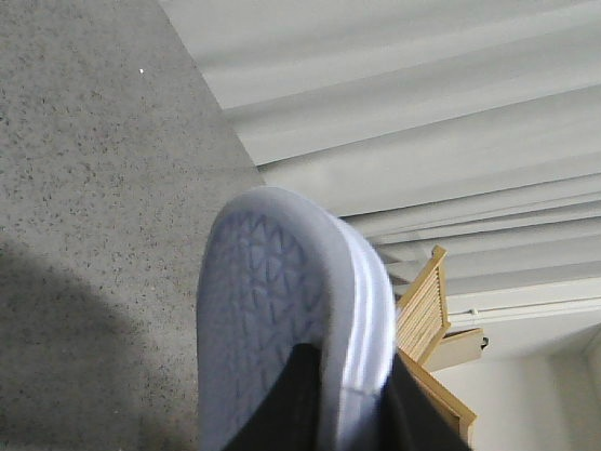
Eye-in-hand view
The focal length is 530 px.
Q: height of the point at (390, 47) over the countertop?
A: approx. 8.8 inches
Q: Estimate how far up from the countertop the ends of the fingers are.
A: approx. 8.3 inches
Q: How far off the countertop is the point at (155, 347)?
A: approx. 0.0 inches
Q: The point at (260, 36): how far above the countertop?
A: approx. 3.0 inches
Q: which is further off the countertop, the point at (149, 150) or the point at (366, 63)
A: the point at (366, 63)
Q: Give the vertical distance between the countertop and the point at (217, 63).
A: approx. 0.8 inches
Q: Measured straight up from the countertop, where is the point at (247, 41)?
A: approx. 2.4 inches
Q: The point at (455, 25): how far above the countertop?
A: approx. 11.7 inches
